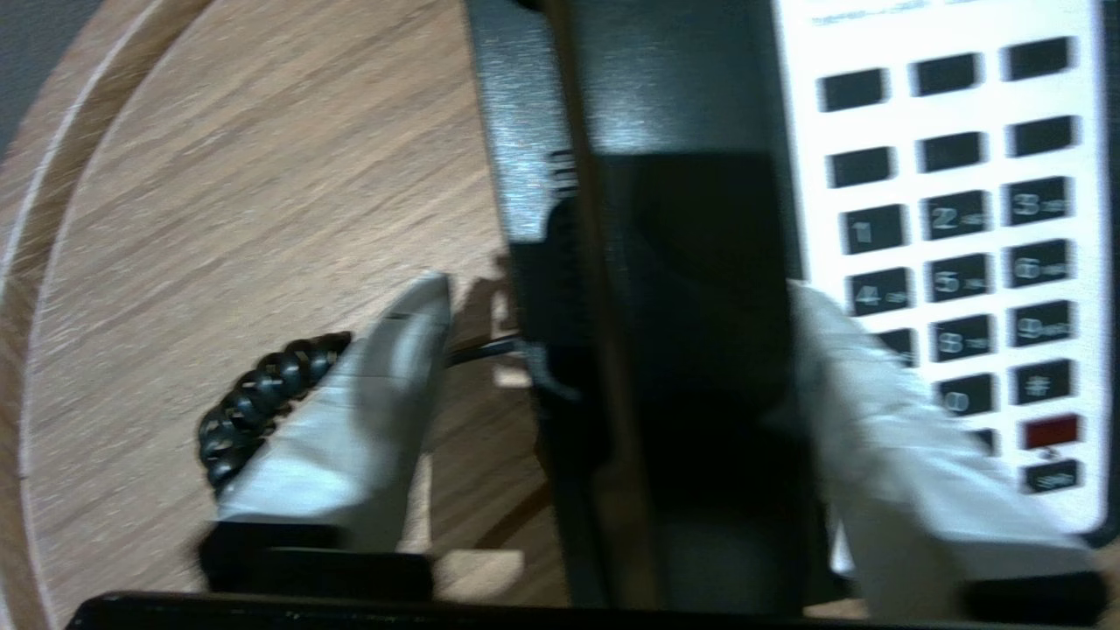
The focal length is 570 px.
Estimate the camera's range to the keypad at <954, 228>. 14.0 cm
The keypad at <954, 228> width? 1.0 cm
